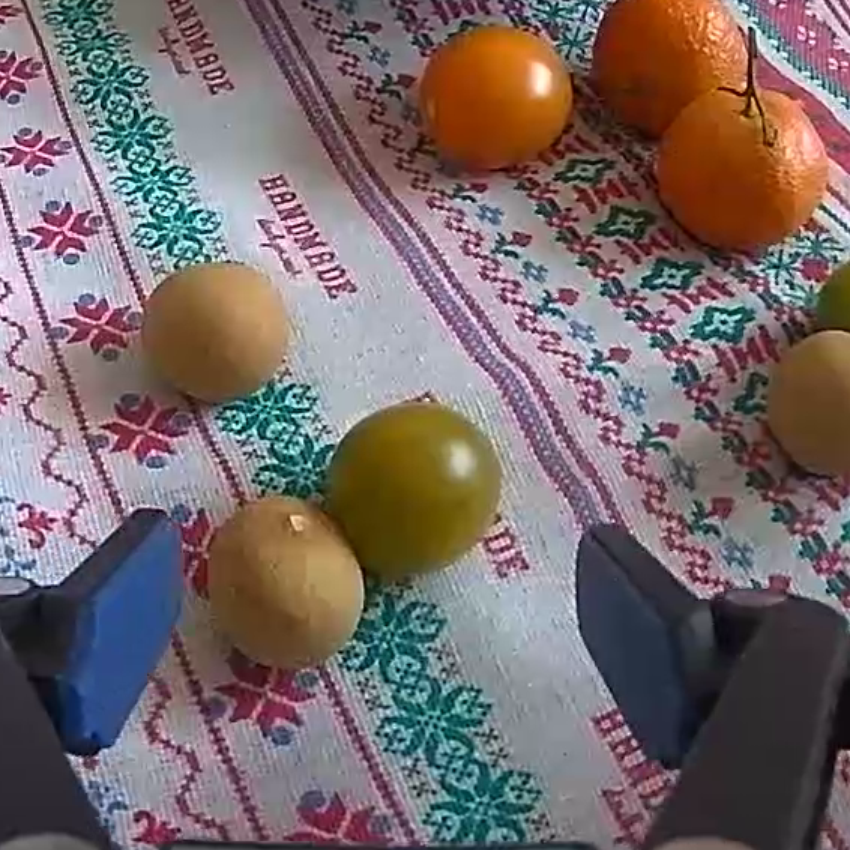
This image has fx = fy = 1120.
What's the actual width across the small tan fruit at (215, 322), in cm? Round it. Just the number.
3
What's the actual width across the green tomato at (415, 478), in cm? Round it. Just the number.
3
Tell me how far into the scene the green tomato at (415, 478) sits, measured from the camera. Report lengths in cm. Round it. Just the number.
18
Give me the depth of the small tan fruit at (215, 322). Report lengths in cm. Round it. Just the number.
20
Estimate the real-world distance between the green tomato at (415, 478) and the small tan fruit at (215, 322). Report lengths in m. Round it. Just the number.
0.05
